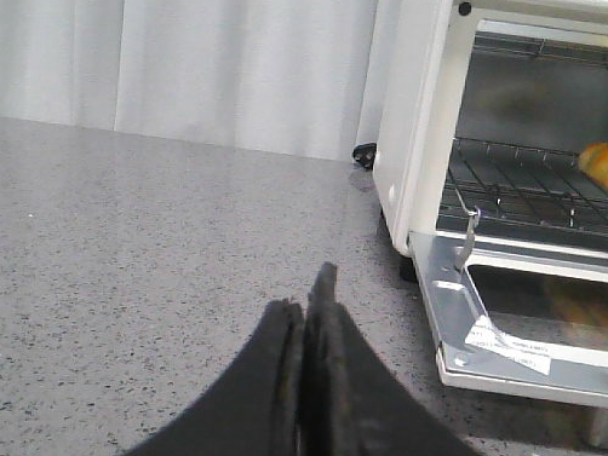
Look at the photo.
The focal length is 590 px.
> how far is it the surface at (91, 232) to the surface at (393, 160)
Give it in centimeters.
23.6 cm
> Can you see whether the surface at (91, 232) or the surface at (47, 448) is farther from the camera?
the surface at (91, 232)
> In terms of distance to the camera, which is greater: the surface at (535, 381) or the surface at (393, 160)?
the surface at (393, 160)
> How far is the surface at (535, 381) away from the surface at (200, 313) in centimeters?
18.7 cm
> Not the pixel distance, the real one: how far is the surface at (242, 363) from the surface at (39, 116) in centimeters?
76.9 cm
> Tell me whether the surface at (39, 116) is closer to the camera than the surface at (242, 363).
no
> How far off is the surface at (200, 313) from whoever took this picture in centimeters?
35.3 cm
